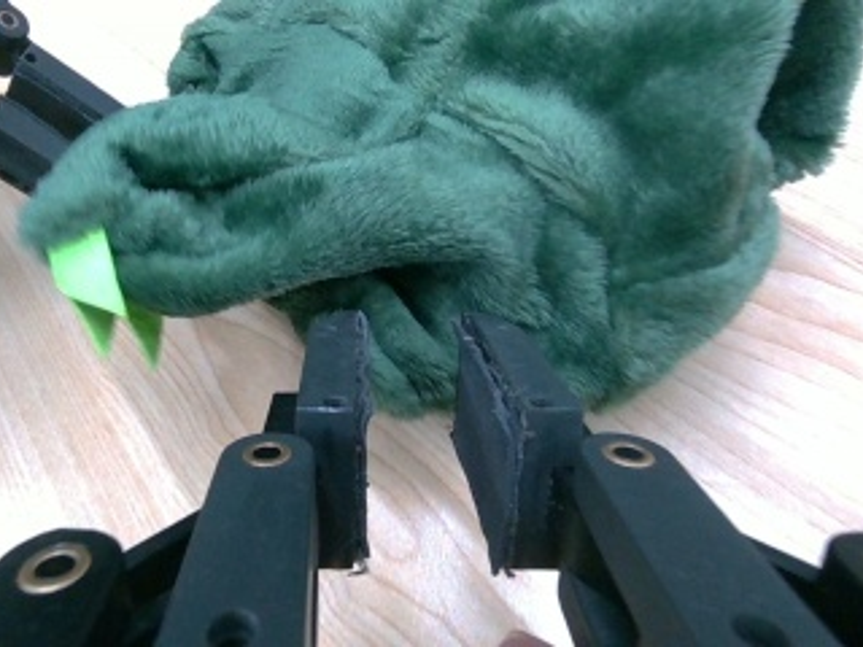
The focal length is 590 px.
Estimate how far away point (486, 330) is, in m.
0.093
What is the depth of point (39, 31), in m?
0.316
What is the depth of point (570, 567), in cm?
7.1
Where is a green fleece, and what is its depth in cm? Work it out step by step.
Position in the image: (413, 163)
Edge pixels: (28, 207), (775, 207)
Apparent span = 775 - 28 = 747 px
Physical span ~ 15.9 cm
Distance from the camera = focal length * physical span / apparent span = 590 * 15.9 / 747 = 12.6 cm
